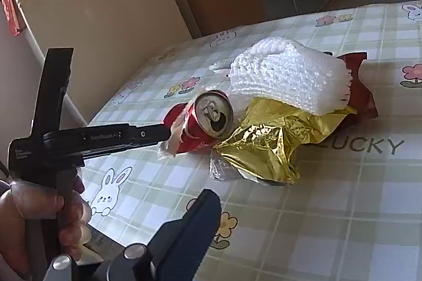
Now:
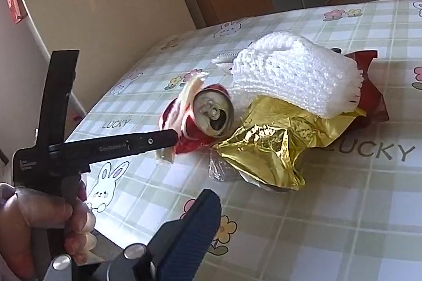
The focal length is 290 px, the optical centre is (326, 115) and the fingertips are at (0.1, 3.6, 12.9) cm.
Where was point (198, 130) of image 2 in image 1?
[200, 129]
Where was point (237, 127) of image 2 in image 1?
[235, 127]
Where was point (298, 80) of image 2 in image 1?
[291, 80]
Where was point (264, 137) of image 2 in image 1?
[260, 136]
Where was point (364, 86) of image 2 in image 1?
[353, 84]
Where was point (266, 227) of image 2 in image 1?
[265, 220]
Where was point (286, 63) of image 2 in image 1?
[279, 64]
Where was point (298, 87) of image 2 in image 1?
[291, 86]
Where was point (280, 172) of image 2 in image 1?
[276, 168]
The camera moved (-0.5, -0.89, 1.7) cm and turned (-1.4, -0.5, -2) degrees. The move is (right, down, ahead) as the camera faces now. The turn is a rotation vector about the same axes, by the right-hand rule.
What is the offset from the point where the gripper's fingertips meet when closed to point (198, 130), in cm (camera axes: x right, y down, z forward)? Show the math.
Match in image 1: (200, 129)
Lens distortion: too large to triangulate
Depth by eye ≈ 27.2 cm
Right of the camera ≈ -12.8 cm
Down from the camera ≈ 1.5 cm
Offset = (right, down, depth) − fingertips = (-12.8, 1.5, 27.2) − (0.1, 3.6, 12.9) = (-12.9, -2.1, 14.3) cm
Between the fingers? no
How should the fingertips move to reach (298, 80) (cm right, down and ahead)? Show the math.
Match in image 1: (291, 80)
Lens distortion: small
Corrected for the turn = (291, 80) rotated by (1.4, 0.5, 2) degrees = (295, 72)
Disparity in y = 72 − 80 = -8 px, too small to triangulate
Depth by eye ≈ 23.0 cm
Right of the camera = (x − centre x) × depth / focal length = (298 − 326) × 23.0 / 290 = -2.2 cm
Down from the camera = (y − centre y) × depth / focal length = (80 − 115) × 23.0 / 290 = -2.8 cm
Offset = (right, down, depth) − fingertips = (-2.2, -2.8, 23.0) − (0.1, 3.6, 12.9) = (-2.3, -6.4, 10.1) cm
Between the fingers? no
